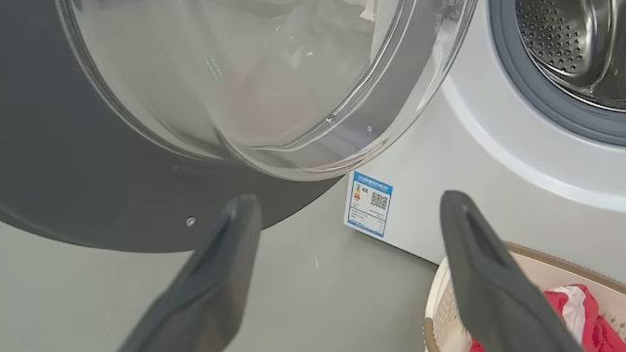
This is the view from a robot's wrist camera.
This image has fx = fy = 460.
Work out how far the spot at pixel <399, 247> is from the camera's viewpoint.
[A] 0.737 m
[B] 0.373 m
A
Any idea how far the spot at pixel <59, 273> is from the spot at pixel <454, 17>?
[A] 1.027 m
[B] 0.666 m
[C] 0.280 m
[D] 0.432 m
B
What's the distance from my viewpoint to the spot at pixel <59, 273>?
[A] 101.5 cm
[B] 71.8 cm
B
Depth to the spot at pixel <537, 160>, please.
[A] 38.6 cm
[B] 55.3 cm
B
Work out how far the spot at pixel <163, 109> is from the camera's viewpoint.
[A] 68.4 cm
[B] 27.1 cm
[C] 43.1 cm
B
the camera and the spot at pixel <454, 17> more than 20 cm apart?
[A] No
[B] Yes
B
